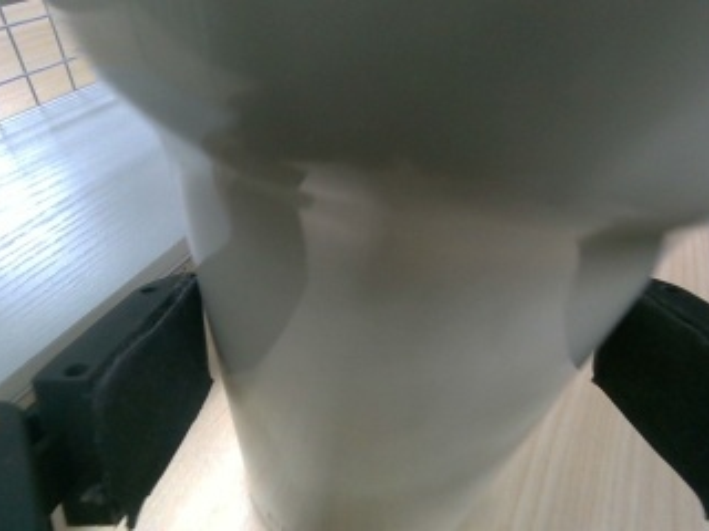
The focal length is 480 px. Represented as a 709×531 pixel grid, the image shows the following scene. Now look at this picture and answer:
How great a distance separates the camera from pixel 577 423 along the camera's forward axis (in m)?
0.184

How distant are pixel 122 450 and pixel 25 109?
1.052 ft

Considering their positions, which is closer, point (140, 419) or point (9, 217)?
point (140, 419)

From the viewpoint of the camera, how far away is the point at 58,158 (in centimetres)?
26.2

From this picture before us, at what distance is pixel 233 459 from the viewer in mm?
164

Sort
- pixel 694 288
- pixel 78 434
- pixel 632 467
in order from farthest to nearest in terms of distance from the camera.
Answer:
pixel 694 288
pixel 632 467
pixel 78 434

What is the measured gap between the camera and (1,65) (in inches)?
13.80

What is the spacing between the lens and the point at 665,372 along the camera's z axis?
7.7cm

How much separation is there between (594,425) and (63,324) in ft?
0.688

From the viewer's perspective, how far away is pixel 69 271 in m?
0.205

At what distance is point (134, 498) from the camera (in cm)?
7.0

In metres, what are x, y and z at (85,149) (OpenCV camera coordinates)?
(-0.152, -0.066, 0.270)

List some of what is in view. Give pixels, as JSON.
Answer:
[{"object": "cup", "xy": [404, 332]}]

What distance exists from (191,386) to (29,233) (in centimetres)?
18.2

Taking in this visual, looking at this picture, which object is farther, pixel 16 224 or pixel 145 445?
pixel 16 224

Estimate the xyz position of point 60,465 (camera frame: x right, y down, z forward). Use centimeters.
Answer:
(-3.9, 2.6, 6.3)

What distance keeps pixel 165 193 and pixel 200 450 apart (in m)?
0.138

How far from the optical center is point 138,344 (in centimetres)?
7.0
